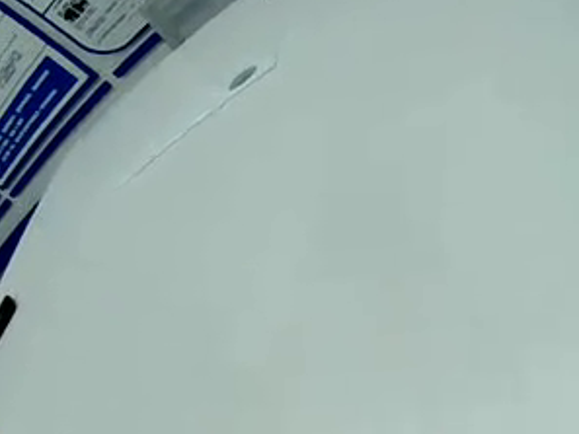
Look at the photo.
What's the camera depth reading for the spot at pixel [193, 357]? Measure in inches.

Somewhere near 8.1 in.

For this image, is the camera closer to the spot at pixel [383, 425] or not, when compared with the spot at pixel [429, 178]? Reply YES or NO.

YES

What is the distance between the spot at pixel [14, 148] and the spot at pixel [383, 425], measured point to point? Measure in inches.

Around 104.6 in.

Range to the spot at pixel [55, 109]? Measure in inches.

About 80.5 in from the camera.

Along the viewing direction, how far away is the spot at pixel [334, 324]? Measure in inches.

The spot at pixel [334, 324] sits about 6.6 in away.

